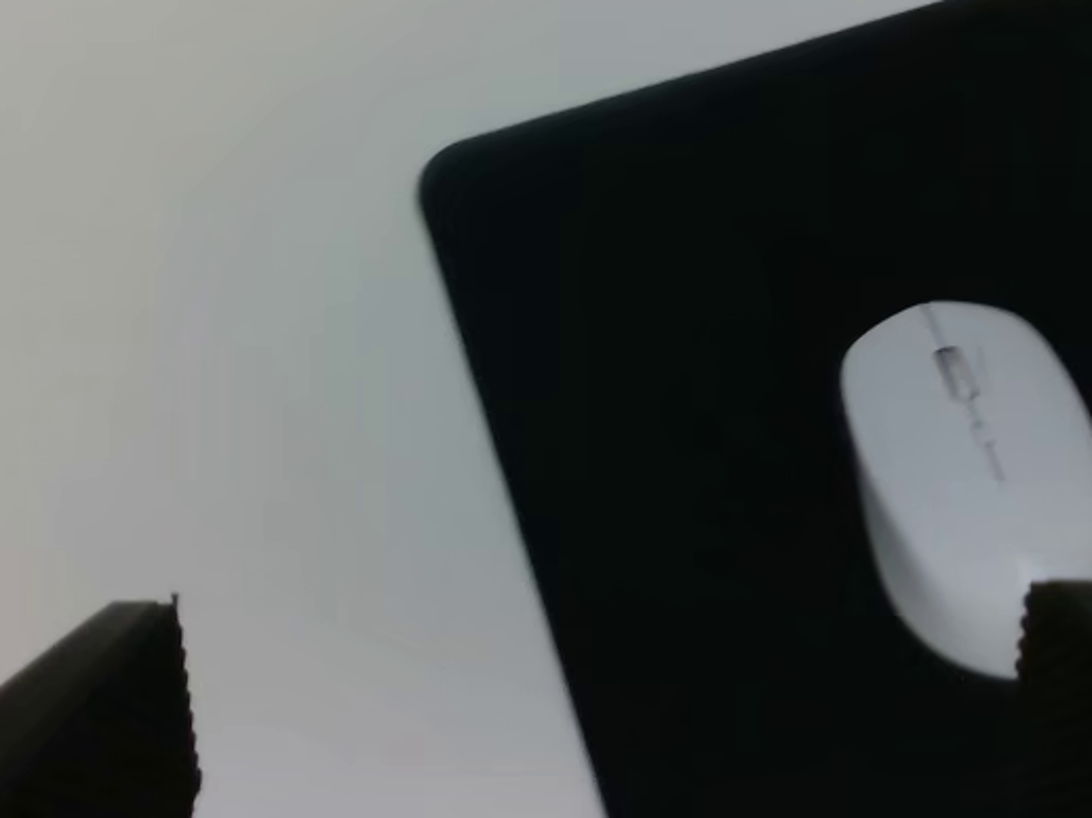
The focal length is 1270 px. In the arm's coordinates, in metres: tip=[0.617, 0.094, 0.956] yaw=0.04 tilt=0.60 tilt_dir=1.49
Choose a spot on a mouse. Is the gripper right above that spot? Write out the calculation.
Mouse: pixel (977, 477)
Spot straight below the gripper: (516, 592)
Gap right in the picture ~ 0.109 m
Gap up in the picture ~ 0.026 m
Picture right, in the arm's axes = (cos(yaw), sin(yaw)) = (cos(0.04), sin(0.04)) = (0.999, 0.040)
Picture up, in the arm's axes = (-sin(yaw), cos(yaw)) = (-0.040, 0.999)
Move = gap right * picture right + gap up * picture up = 0.109 * (0.999, 0.040) + 0.026 * (-0.040, 0.999) = (0.108, 0.030) m
New position = tip + move = (0.617, 0.094) + (0.108, 0.030) = (0.725, 0.124) m
Distance to move = sqrt(0.108**2 + 0.030**2) = 0.112 m
Lined up (within 0.02 m)? 0.112 >= 0.02, so no
